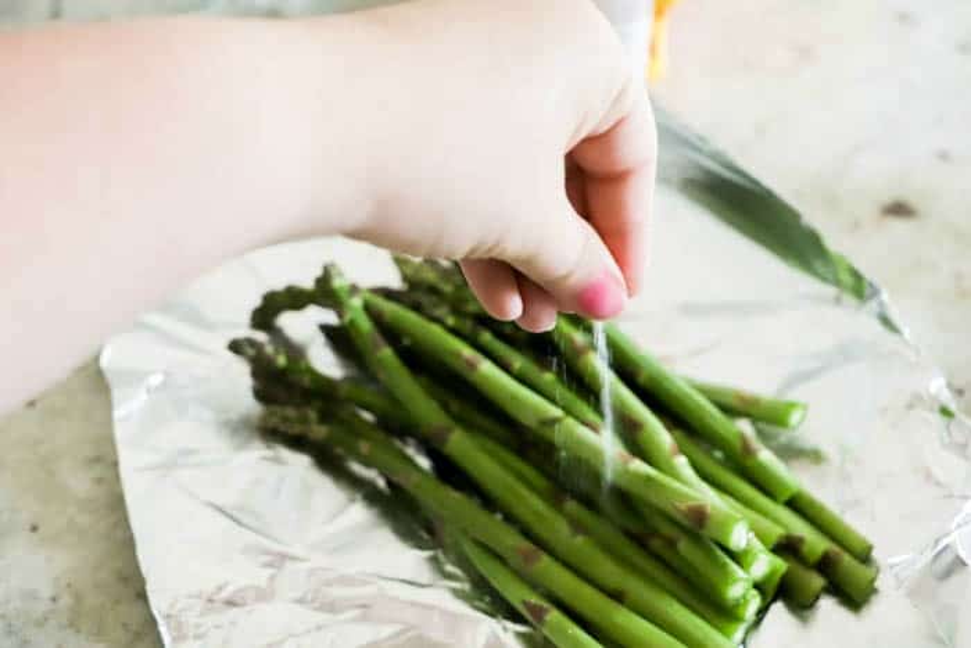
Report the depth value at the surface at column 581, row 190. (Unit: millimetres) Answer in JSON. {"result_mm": 612}
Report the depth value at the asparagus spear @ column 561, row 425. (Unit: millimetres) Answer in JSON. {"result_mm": 663}
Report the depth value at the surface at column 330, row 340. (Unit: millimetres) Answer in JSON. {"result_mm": 735}
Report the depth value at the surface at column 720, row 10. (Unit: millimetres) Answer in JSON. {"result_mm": 890}
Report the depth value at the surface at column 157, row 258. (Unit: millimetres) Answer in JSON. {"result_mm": 463}
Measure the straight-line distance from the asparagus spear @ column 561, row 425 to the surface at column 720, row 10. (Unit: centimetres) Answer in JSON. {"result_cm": 30.0}
